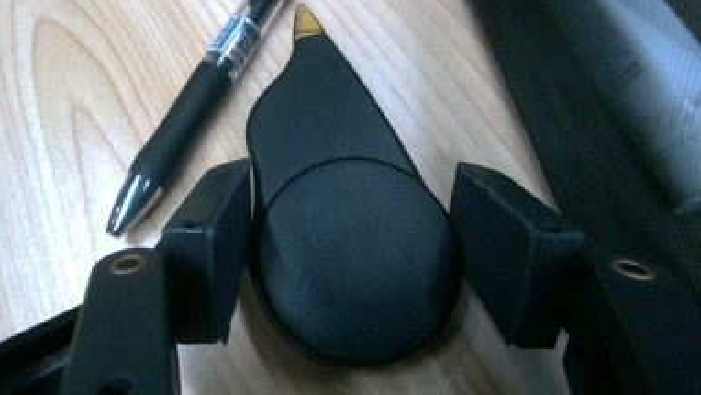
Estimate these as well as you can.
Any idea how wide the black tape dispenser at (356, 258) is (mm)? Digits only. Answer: 41
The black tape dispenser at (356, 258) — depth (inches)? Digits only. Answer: 3.3
